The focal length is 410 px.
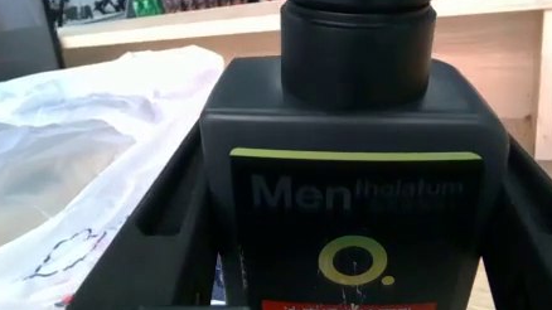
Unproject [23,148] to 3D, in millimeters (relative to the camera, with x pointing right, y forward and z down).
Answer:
(-290, 500, -9)

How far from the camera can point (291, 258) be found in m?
0.091

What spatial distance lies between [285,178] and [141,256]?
0.096 ft

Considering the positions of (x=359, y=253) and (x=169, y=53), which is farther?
(x=169, y=53)

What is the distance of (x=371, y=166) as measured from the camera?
0.256 ft

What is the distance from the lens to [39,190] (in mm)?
530

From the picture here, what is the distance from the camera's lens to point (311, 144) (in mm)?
79

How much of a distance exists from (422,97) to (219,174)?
0.045 metres

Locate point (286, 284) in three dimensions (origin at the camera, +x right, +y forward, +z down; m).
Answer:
(0.003, 0.096, 0.029)

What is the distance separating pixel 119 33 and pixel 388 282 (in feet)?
1.955

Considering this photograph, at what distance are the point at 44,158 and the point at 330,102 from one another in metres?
0.537

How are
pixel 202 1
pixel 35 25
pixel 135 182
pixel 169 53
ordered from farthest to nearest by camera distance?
pixel 202 1 > pixel 35 25 > pixel 169 53 > pixel 135 182

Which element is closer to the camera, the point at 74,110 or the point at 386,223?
the point at 386,223

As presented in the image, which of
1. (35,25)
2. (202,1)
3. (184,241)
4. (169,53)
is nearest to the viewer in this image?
(184,241)

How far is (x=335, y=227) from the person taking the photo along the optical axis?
8.6 centimetres

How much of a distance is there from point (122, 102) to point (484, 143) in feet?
1.590

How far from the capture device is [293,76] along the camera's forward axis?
0.084 meters

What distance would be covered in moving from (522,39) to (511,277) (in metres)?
0.426

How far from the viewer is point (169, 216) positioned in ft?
0.290

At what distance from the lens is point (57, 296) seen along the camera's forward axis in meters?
0.336

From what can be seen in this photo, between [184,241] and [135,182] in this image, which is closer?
[184,241]

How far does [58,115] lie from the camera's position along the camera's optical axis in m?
0.478

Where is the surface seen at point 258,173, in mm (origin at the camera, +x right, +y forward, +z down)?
(-3, 82, 3)
